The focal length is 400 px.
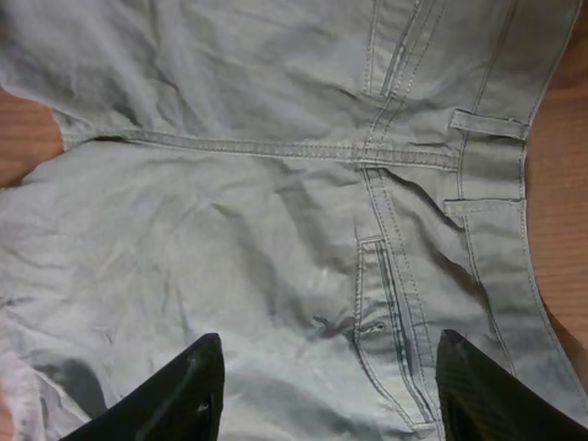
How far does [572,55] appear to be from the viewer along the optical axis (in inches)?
9.14

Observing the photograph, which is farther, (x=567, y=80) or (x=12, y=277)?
(x=12, y=277)

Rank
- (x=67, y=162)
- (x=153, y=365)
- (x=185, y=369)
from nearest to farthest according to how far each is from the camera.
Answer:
(x=185, y=369)
(x=153, y=365)
(x=67, y=162)

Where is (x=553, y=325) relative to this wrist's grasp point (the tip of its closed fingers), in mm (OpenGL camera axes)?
(162, -34, -151)

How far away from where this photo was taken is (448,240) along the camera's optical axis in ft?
0.717

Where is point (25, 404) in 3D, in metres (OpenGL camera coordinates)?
(-0.258, -0.178, -0.404)

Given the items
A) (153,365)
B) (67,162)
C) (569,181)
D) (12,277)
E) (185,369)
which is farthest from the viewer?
(12,277)

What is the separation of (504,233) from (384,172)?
7.7 cm

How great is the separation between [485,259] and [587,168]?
95 mm

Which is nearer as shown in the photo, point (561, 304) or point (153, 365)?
point (561, 304)

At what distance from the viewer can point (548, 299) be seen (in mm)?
245

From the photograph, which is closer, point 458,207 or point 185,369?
point 185,369

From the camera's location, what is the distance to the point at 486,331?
213 mm

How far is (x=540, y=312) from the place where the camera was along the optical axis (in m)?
0.244

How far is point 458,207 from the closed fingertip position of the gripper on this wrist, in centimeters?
15.5

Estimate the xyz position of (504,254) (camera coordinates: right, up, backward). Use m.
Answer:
(0.120, -0.019, -0.218)

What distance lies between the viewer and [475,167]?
213mm

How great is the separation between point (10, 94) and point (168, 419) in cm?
42.7

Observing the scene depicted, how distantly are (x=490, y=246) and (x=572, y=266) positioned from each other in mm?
74

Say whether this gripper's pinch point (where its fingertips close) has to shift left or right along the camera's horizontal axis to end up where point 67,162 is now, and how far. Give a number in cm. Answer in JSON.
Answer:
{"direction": "left", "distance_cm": 19.7}

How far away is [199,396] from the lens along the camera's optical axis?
80mm

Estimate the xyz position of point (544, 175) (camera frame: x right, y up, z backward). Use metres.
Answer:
(0.161, 0.029, -0.242)

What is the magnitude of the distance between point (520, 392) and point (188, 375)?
57 mm

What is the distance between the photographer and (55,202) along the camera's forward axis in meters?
0.363

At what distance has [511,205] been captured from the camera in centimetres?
22.5

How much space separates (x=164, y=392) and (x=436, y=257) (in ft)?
0.598

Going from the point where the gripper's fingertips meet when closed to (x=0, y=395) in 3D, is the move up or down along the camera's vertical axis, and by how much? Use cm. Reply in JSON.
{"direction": "down", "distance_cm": 14.0}
